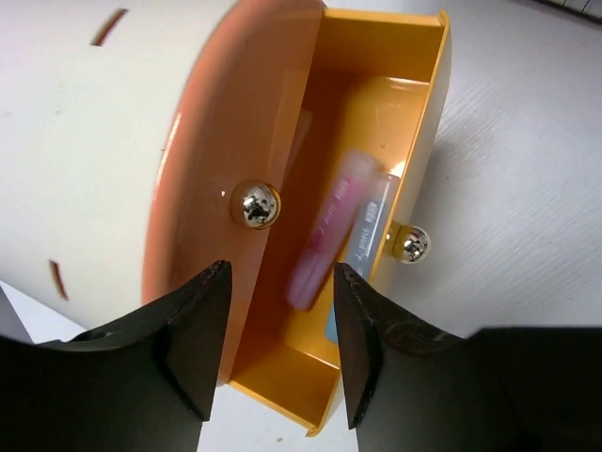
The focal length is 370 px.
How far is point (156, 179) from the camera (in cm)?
13.0
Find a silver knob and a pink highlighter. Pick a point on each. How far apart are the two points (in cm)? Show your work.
Silver knob: pixel (256, 200), depth: about 16.1 cm
Pink highlighter: pixel (358, 167), depth: about 24.2 cm
Offset in the image plane: about 6.5 cm
Depth offset = 24.2 - 16.1 = 8.1 cm
Straight-line distance = sqrt(offset in the image plane^2 + depth offset^2) = sqrt(6.5^2 + 8.1^2) = 10.4 cm
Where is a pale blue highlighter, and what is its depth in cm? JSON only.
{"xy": [372, 214], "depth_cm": 23.2}
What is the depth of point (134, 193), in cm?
13.3
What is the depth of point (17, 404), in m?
0.04
